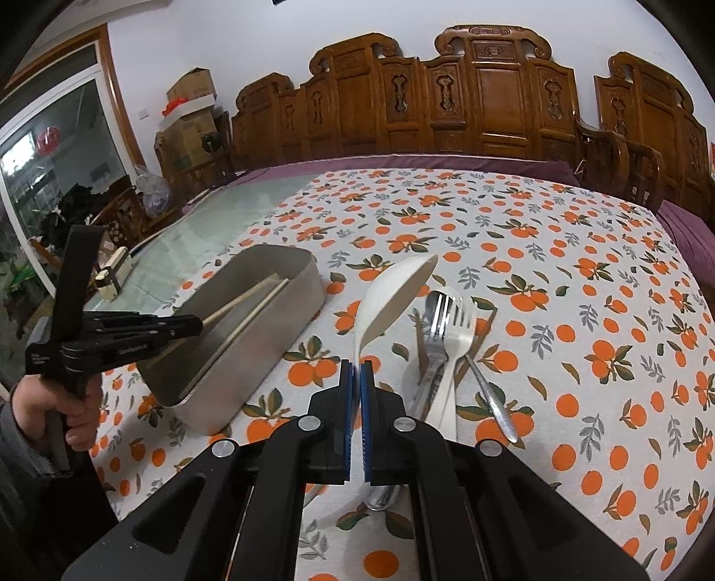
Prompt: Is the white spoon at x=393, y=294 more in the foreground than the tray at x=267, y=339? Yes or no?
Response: yes

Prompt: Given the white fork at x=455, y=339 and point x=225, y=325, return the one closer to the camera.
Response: Pretty sure it's the white fork at x=455, y=339.

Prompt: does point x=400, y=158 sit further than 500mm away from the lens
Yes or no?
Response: yes

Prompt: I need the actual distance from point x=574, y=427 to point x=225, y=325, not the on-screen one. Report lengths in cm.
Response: It comes to 36.5cm.

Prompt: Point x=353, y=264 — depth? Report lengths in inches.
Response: It's 13.4in away.

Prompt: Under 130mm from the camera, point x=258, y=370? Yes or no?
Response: no

